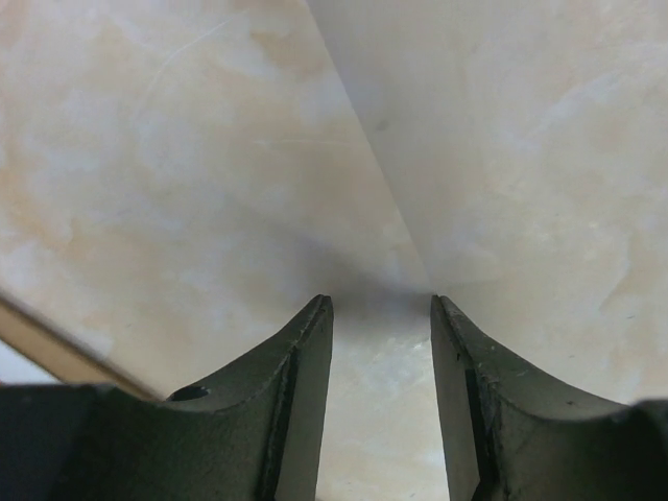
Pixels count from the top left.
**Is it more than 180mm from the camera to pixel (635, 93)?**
no

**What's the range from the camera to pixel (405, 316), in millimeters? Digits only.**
151

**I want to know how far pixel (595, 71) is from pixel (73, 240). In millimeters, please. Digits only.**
173

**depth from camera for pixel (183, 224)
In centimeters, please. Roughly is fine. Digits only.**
15

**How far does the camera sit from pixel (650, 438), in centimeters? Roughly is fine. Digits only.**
3

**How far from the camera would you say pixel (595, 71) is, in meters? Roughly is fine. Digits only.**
0.12

